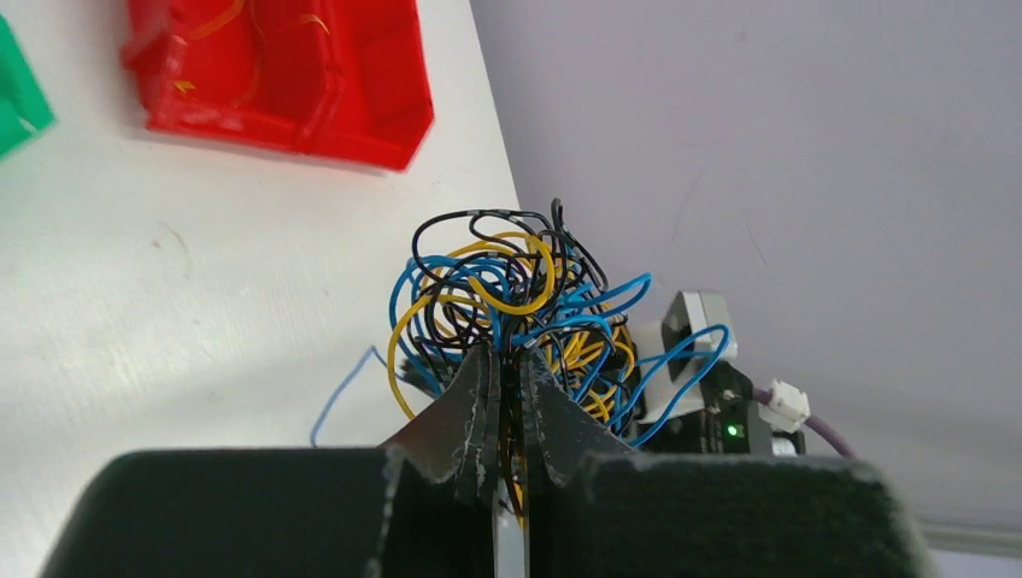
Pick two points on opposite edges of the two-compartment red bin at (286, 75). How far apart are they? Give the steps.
Physical span: about 25.1 cm
Opposite edges: (137, 84), (428, 84)
Span in the image = 428 - 137 = 291 px
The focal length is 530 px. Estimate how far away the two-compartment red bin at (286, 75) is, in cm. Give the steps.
Distance from the camera = focal length * physical span / span in the image = 530 * 25.1 / 291 = 45.7 cm
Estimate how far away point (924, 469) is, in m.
0.629
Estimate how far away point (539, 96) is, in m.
0.780
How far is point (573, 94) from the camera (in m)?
0.755
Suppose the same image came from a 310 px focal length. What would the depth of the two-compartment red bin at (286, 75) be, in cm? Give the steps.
Distance from the camera = focal length * physical span / span in the image = 310 * 25.1 / 291 = 26.7 cm
